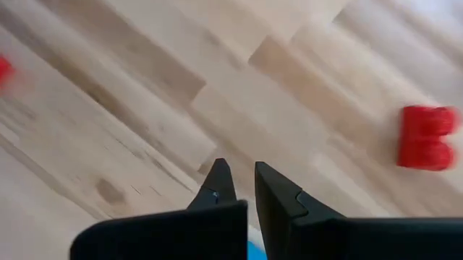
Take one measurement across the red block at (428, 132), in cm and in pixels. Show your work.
True size ≈ 5.8 cm
Edges: (425, 169), (431, 108)
Size in pixels = √((431 - 425)² + (169 - 108)²) = 61 px
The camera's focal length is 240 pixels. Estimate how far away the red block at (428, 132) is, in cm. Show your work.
Depth = focal length · true size / size in pixels = 240 · 5.8 / 61 = 22.8 cm
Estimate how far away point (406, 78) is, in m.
0.249
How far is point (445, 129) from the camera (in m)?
0.213
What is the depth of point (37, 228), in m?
0.241
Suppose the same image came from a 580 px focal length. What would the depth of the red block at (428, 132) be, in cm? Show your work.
Depth = focal length · true size / size in pixels = 580 · 5.8 / 61 = 55.1 cm
